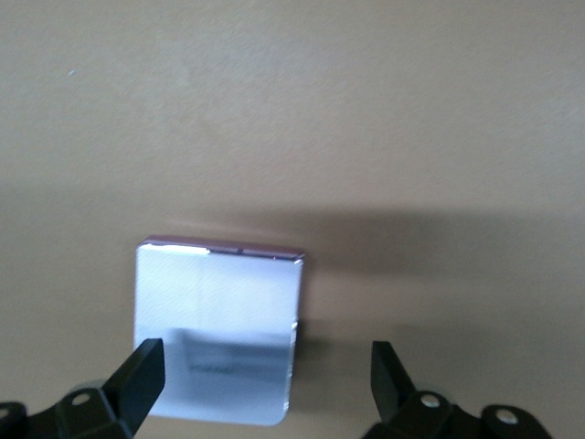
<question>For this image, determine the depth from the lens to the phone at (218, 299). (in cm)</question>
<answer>16.0 centimetres</answer>
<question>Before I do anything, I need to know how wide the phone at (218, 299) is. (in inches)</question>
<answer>2.9 inches</answer>
